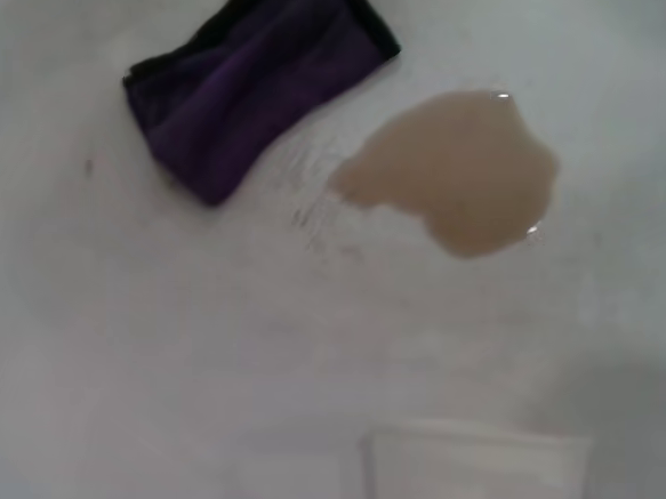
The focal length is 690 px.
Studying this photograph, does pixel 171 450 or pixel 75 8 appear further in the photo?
pixel 75 8

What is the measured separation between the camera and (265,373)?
323 millimetres

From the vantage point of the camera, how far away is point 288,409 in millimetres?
322

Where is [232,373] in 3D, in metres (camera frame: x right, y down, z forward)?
(-0.047, 0.058, 0.325)

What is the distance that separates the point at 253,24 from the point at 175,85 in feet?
0.172

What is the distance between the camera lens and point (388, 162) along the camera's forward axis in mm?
346

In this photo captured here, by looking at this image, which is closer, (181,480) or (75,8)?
(181,480)

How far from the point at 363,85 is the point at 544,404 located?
0.180m

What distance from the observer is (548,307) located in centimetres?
31.8

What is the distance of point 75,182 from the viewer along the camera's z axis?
0.376m

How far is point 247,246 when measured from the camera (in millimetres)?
339

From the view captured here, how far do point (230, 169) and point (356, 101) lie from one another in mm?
74

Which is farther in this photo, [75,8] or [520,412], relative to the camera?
[75,8]

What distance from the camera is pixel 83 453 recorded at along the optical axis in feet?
1.091

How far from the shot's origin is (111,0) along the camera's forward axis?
402 mm

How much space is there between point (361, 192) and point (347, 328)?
0.068m

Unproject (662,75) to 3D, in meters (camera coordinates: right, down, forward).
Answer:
(0.158, -0.083, 0.336)

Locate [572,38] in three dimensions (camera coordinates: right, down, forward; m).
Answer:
(0.119, -0.105, 0.348)

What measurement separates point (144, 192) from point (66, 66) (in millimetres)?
97

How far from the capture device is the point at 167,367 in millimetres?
333

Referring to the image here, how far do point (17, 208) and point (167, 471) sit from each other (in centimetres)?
16.8
